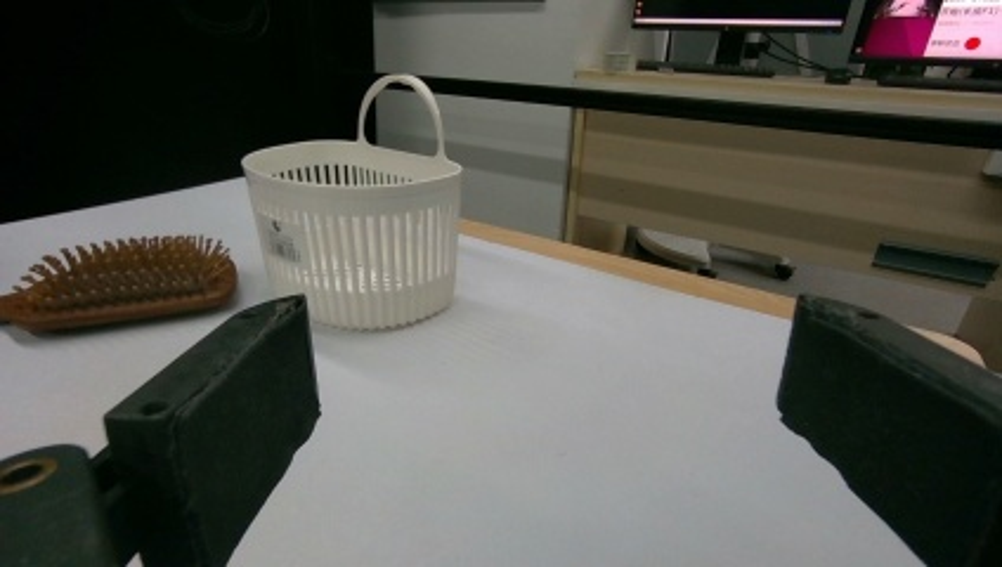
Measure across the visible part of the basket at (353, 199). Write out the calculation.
Real span ≈ 13.7 cm
Edge pixels: (257, 231), (460, 185)
Apparent span = sqrt((460 - 257)^2 + (231 - 185)^2) = 208 px
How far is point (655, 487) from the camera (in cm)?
22.7
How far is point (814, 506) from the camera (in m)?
0.219
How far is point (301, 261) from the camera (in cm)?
32.3
